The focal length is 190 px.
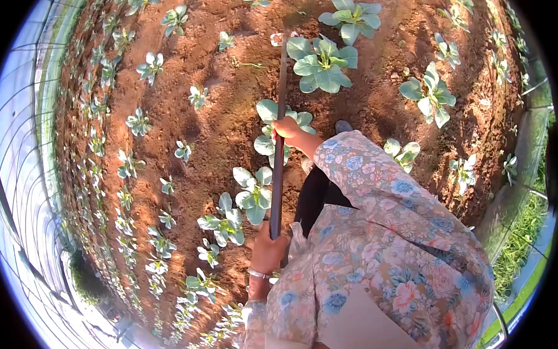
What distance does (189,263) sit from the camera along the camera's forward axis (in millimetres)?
1766

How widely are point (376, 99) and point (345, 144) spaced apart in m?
0.927

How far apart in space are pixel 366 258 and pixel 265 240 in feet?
0.703

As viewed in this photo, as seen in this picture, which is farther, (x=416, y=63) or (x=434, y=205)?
(x=416, y=63)

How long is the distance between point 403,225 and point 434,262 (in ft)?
0.234

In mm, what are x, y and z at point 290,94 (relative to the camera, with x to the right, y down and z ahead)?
(73, -480, 1065)

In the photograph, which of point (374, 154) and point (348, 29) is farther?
point (348, 29)

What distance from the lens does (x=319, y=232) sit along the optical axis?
42.4cm

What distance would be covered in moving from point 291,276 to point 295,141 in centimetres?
30.9

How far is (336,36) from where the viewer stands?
881mm

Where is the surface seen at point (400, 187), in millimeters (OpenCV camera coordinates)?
(173, 19, 227)

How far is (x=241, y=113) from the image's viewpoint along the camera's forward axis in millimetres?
1232

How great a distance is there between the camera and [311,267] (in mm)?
264

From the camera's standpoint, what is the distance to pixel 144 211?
5.416 ft

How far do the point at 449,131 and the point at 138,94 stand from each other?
8.491 feet

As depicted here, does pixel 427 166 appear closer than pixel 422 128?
No

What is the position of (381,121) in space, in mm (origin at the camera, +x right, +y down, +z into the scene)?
(659, -334, 1042)

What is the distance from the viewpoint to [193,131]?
4.137 ft

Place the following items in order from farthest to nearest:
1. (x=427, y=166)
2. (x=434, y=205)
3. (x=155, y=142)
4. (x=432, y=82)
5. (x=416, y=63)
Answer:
(x=155, y=142), (x=427, y=166), (x=416, y=63), (x=432, y=82), (x=434, y=205)

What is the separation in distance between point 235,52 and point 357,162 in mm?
1102

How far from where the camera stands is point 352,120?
110.2 cm

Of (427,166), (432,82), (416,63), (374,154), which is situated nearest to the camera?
(374,154)

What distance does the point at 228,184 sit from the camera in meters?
1.397
